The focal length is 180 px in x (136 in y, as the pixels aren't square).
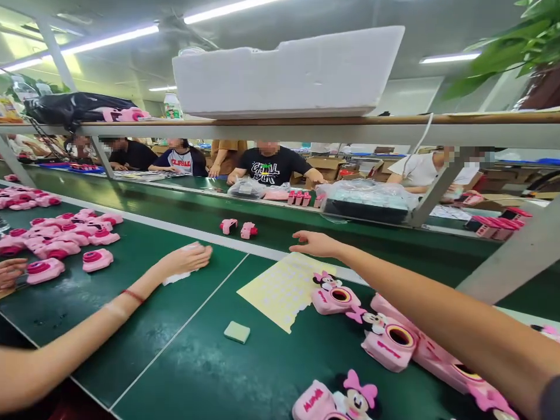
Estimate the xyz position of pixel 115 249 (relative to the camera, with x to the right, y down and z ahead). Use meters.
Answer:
(-0.544, 0.175, 0.539)

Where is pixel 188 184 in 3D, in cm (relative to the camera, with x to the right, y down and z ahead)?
(-96.7, -36.3, 182.3)

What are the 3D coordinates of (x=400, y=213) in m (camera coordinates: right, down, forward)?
(0.504, 0.021, 0.843)

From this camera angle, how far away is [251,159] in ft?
5.082

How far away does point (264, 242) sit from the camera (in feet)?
4.982

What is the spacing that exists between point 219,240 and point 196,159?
5.162 feet

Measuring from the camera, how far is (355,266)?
337 millimetres

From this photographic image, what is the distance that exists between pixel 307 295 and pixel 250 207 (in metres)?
0.697

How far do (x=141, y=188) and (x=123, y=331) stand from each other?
145.7 centimetres

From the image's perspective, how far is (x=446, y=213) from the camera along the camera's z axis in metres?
1.114

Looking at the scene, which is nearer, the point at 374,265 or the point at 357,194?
the point at 374,265

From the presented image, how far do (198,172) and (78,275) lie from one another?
1.589 m

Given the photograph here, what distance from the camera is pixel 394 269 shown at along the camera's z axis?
0.285 m

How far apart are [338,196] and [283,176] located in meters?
0.744

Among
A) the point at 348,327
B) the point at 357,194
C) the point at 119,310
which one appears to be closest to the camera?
the point at 119,310

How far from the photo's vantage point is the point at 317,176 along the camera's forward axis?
1379 mm

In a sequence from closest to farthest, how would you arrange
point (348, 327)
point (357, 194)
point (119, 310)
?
point (119, 310) < point (348, 327) < point (357, 194)

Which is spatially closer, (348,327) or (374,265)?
(374,265)

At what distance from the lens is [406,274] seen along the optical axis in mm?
271

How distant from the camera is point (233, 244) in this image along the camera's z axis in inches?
23.68

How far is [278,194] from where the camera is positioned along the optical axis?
106.1 centimetres

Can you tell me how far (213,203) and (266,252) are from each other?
0.696m
